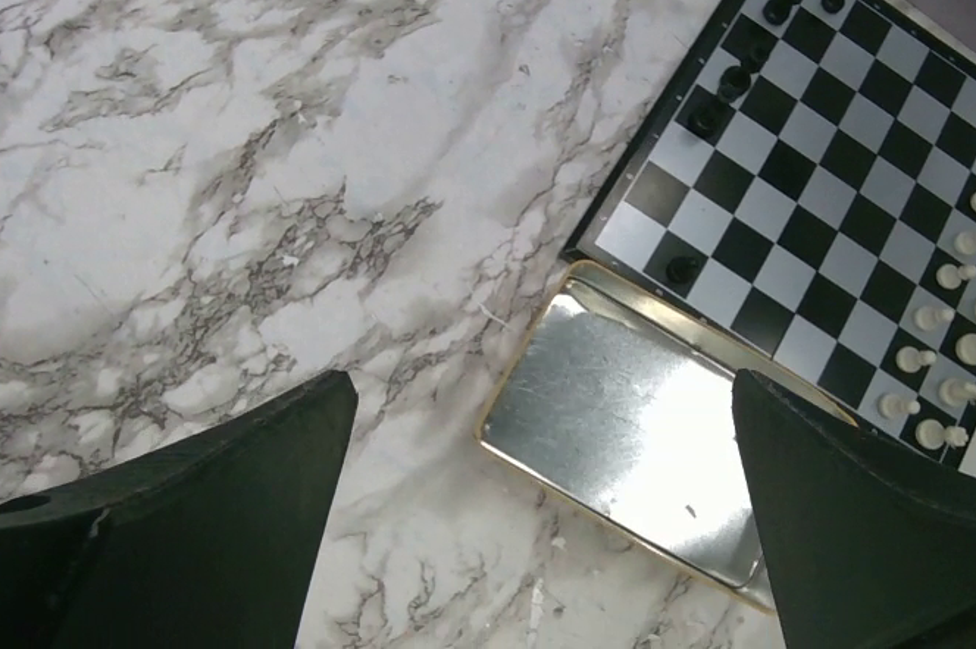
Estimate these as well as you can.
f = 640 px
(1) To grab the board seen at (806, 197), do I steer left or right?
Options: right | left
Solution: right
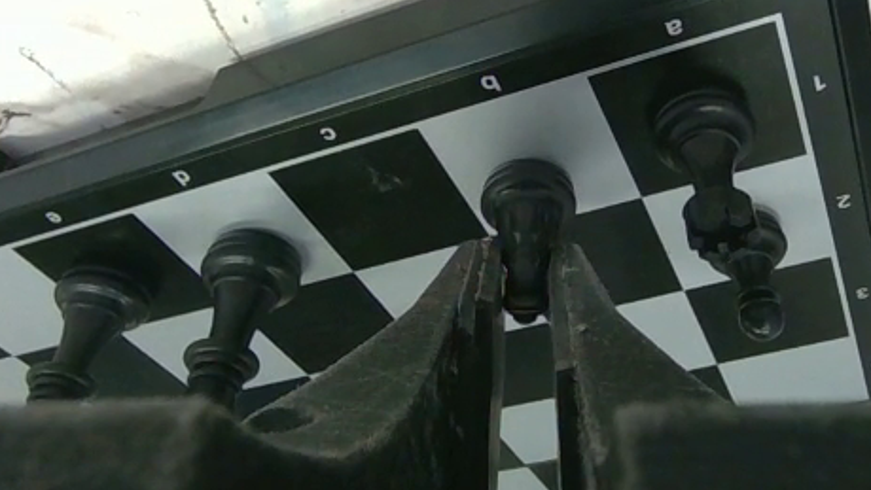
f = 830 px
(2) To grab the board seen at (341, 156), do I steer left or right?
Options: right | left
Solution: left
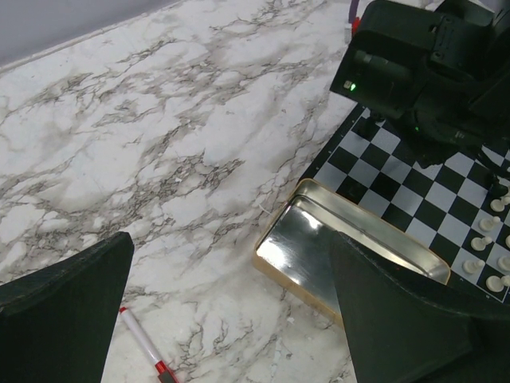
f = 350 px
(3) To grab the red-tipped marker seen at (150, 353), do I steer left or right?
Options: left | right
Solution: left
